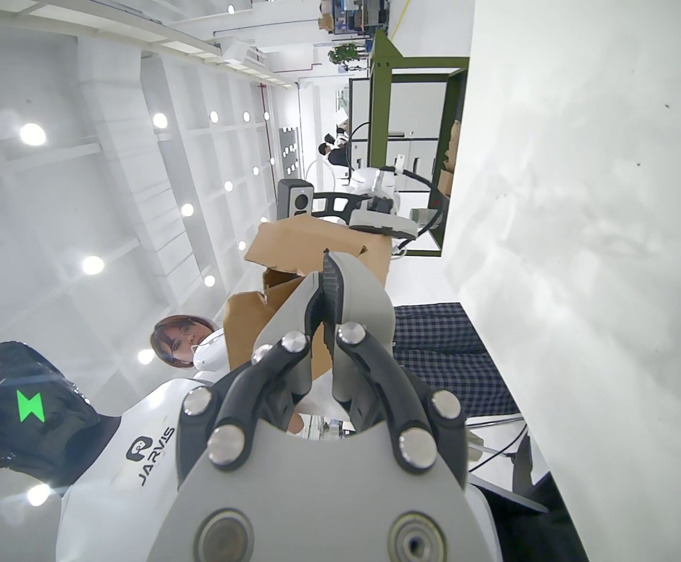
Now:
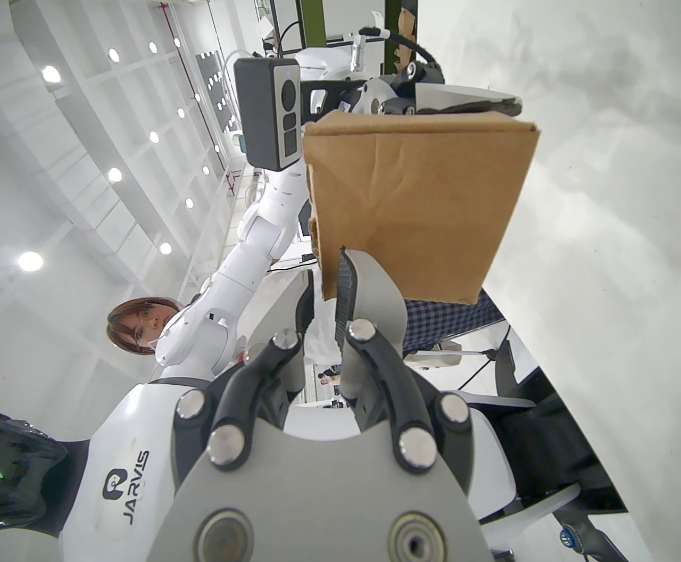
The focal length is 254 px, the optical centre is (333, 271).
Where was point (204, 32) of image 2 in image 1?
[290, 111]
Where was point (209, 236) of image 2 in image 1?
[250, 277]
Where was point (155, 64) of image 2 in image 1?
[245, 130]
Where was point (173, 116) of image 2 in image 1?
[249, 173]
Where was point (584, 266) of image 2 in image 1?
[568, 341]
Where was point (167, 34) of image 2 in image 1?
[260, 108]
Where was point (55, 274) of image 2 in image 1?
[108, 282]
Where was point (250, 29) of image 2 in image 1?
[328, 115]
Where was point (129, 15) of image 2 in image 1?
[234, 89]
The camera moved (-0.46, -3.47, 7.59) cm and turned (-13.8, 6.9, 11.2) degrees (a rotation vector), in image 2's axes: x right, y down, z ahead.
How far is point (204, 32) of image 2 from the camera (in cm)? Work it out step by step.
Same point in image 1: (290, 111)
Lens distortion: too large to triangulate
Depth ~ 536.3 cm
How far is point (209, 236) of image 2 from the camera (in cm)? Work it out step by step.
Same point in image 1: (250, 277)
Lens distortion: small
With the camera's turn undone = (250, 277) rotated by (13.8, -6.9, -11.2) degrees = (210, 235)
Shift in x = 210 - 209 = 1 px, too small to triangulate
Depth ~ 587.4 cm
